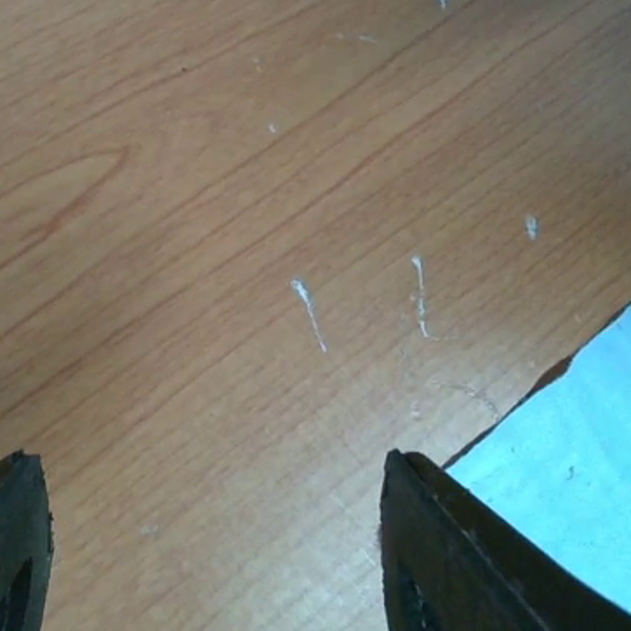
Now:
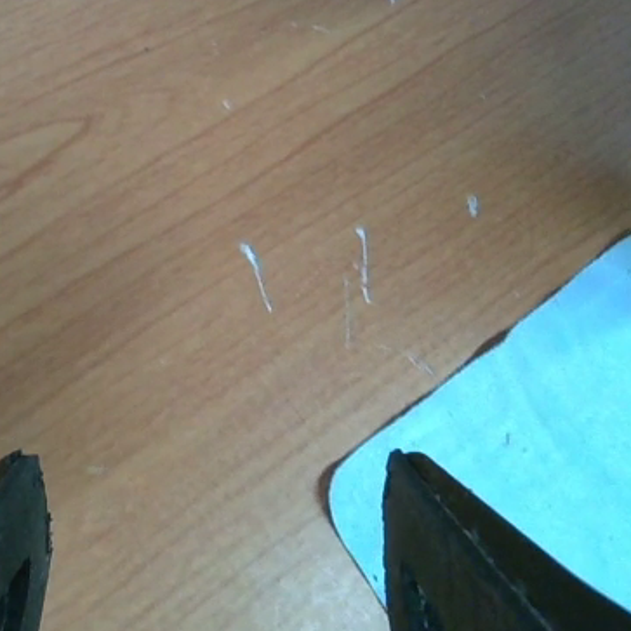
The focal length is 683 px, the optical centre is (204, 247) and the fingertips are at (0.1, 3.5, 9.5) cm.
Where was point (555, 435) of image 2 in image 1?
[620, 465]
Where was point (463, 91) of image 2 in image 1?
[519, 102]
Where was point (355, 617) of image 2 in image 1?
out of view
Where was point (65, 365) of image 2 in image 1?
[112, 421]
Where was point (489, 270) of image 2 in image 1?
[550, 295]
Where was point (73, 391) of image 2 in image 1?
[122, 448]
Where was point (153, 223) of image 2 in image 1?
[199, 262]
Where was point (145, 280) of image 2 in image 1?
[193, 325]
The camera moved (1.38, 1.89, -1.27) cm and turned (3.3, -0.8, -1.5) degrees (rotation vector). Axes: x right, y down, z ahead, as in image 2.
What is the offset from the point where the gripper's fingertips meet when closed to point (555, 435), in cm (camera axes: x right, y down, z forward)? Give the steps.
Match in image 1: (620, 465)
Lens distortion: small
With the camera's turn undone = (620, 465) rotated by (-3.3, 0.8, 1.5) degrees = (636, 523)
Disparity in y = 523 - 435 = 88 px
Pixels from centre = 523 - 247 = 276 px
Depth = (focal length × move down - pixels from centre × move ahead) / disparity = (683 × 1.89 - 276 × (-1.27)) / 88 = (1290.87 - (-350.52)) / 88 = 1641.39 / 88 = 18.7 cm
Right of the camera ≈ 9.8 cm
Down from the camera ≈ 5.2 cm
From the fingertips = (right, down, depth) - fingertips = (9.8, 5.2, 18.7) - (0.1, 3.5, 9.5) = (9.7, 1.7, 9.2) cm
Would closing now pinch that exact spot? no
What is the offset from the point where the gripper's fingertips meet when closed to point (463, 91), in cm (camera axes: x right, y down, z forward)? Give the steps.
Match in image 1: (519, 102)
Lens distortion: small
With the camera's turn undone = (519, 102) rotated by (-3.3, 0.8, 1.5) degrees = (531, 150)
Disparity in x = 531 - 463 = 68 px
Pixels from centre = 531 - 204 = 327 px
Depth = (focal length × move right - pixels from centre × move ahead) / disparity = (683 × 1.38 - 327 × (-1.27)) / 68 = (942.54 - (-415.29)) / 68 = 1357.83 / 68 = 20.0 cm
Right of the camera = (x - centre x) × depth / focal length = (463 - 204) × 20.0 / 683 = 7.6 cm
Down from the camera = (y - centre y) × depth / focal length = (91 - 247) × 20.0 / 683 = -4.6 cm
From the fingertips = (right, down, depth) - fingertips = (7.6, -4.6, 20.0) - (0.1, 3.5, 9.5) = (7.5, -8.1, 10.5) cm
Would closing now pinch that exact spot? no
